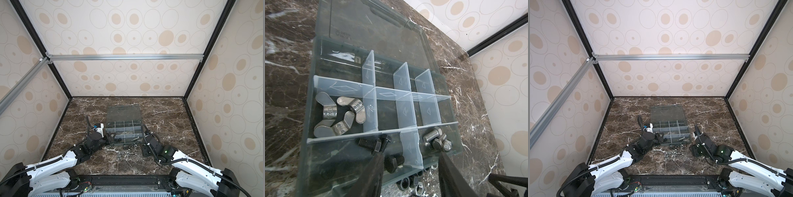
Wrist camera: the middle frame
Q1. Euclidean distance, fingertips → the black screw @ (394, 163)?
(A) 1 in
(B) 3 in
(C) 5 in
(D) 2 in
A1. C

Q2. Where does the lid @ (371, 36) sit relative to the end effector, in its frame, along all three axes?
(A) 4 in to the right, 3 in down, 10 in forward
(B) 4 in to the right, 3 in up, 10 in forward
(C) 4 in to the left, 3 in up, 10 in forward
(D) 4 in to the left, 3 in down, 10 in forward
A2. C

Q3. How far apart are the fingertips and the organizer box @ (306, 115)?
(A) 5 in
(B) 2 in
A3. A

